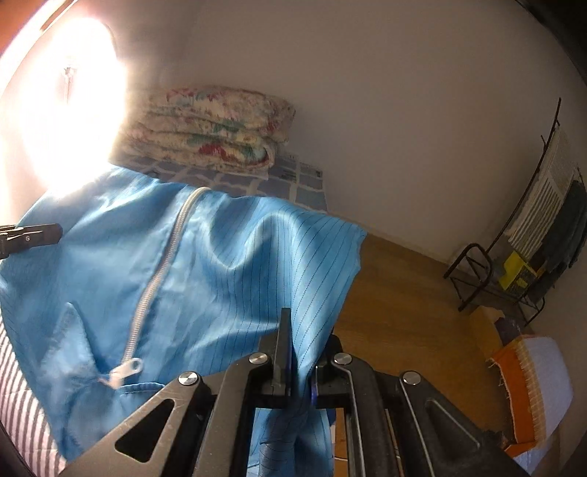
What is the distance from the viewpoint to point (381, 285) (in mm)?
1097

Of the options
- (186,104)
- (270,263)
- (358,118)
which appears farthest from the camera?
(358,118)

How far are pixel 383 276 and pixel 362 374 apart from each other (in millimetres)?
1189

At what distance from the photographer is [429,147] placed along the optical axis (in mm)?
1003

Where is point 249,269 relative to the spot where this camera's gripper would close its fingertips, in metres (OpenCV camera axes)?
(-0.028, -0.026, 0.005)

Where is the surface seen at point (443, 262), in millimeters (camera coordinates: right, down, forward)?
(1200, 86, 1529)

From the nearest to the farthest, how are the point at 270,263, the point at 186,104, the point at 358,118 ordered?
the point at 270,263
the point at 186,104
the point at 358,118

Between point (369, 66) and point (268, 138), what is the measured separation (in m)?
0.67

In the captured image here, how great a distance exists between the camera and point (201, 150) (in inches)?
29.42

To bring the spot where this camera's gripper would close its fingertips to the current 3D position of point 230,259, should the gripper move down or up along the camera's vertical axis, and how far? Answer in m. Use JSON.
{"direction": "up", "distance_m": 0.031}

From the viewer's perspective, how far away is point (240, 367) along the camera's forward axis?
0.07 meters

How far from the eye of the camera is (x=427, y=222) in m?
1.33

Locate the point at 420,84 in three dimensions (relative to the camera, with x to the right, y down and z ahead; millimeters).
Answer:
(644, -859, 779)

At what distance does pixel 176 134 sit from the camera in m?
0.70

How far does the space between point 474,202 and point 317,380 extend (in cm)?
168.8

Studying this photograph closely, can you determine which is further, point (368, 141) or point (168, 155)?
point (368, 141)

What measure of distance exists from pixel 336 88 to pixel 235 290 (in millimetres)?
1124

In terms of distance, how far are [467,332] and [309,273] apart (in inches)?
57.51

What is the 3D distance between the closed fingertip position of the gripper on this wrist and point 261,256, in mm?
41

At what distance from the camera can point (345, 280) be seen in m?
0.10

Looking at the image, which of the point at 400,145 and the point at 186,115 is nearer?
the point at 186,115

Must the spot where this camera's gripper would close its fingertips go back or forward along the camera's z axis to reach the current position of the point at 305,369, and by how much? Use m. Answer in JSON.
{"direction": "back", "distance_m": 0.050}

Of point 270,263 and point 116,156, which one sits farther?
point 116,156

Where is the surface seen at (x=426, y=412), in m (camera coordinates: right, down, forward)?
(0.039, 0.047, 0.045)

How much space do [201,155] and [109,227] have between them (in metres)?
0.73

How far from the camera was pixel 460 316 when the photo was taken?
1.10 metres

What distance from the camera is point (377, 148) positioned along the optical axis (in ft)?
3.47
